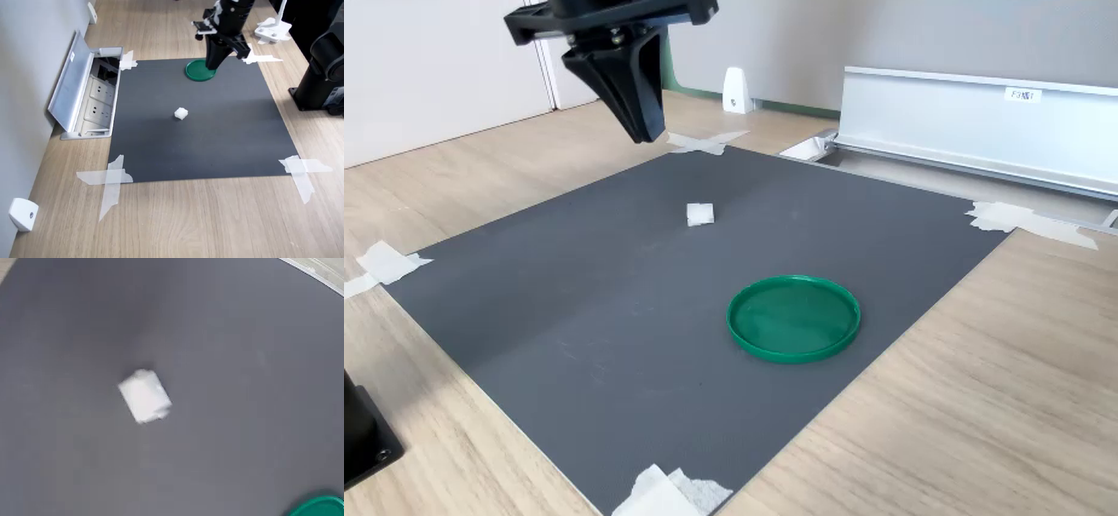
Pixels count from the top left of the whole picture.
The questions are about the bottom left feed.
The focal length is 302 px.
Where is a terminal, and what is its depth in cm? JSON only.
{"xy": [144, 397], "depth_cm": 18.4}
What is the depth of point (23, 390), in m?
0.187
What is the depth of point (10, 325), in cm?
19.5
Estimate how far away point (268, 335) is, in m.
0.211
